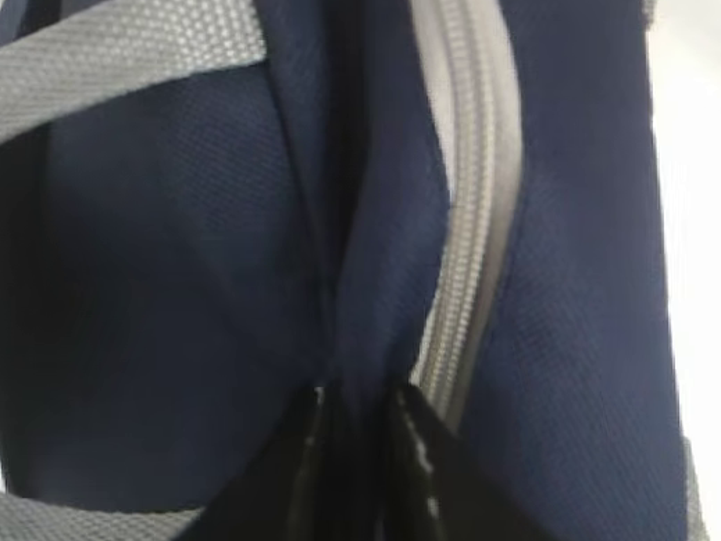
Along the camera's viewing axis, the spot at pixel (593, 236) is 4.5 inches out.
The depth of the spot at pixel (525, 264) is 4.4 inches.
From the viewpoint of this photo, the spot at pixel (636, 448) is 4.6 inches away.
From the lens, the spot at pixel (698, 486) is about 16.4 inches away.
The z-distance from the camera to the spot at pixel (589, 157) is 4.5 inches.
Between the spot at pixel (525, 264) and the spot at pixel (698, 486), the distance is 14.7 inches.
